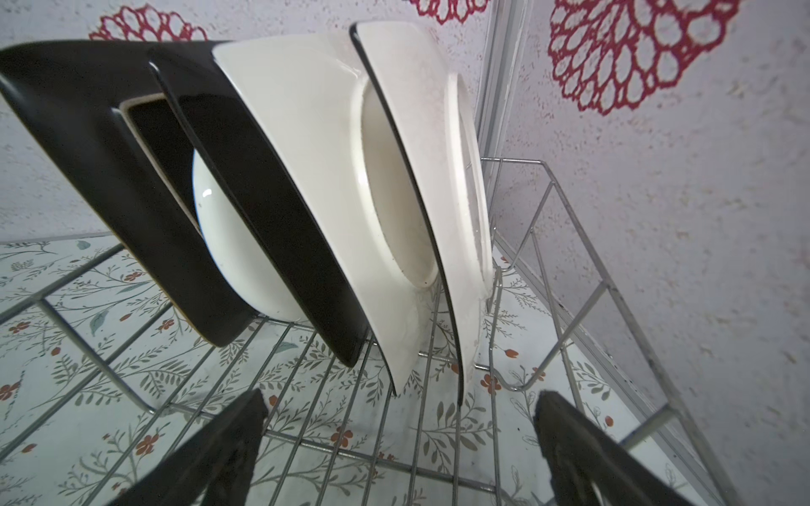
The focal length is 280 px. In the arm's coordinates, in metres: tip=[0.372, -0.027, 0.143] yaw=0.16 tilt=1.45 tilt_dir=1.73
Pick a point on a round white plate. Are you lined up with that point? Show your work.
Round white plate: at (232, 262)
Going straight down, the gripper lands: below the image
Offset right in the image ≈ -0.112 m
Offset up in the image ≈ 0.103 m
Image right, in the arm's axes = (cos(yaw), sin(yaw)) = (cos(0.16), sin(0.16)) = (0.987, 0.159)
Image up, in the arm's axes = (-sin(yaw), cos(yaw)) = (-0.159, 0.987)
Move = offset right * image right + offset up * image up = -0.112 * (0.987, 0.159) + 0.103 * (-0.159, 0.987) = (-0.127, 0.084) m
Target = tip + move = (0.372, -0.027) + (-0.127, 0.084) = (0.245, 0.057) m
Distance to move = sqrt((-0.127)^2 + 0.084^2) = 0.152 m
Lined up (within 0.02 m)? 0.152 >= 0.02, so no
